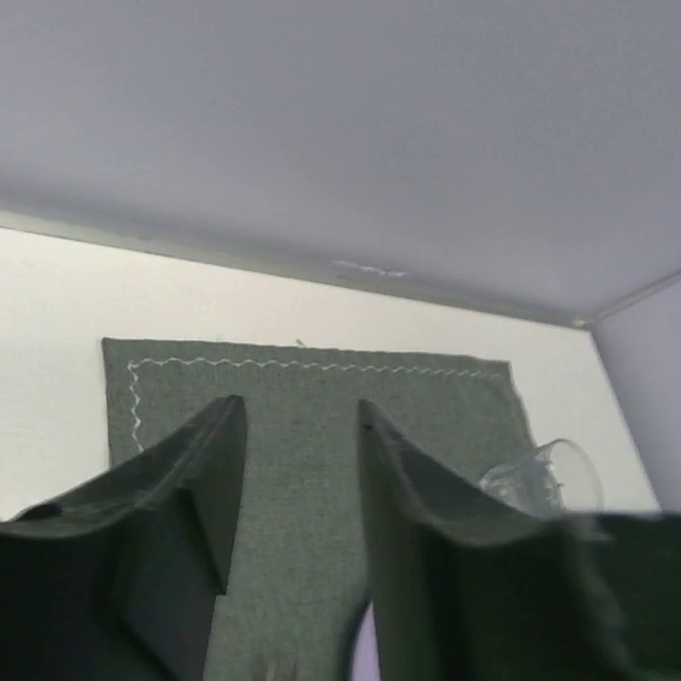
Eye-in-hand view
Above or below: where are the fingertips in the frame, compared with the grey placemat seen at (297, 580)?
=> above
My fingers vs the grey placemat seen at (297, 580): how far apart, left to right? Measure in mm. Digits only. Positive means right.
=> -11
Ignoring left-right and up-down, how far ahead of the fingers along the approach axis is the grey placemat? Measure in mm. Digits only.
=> 43
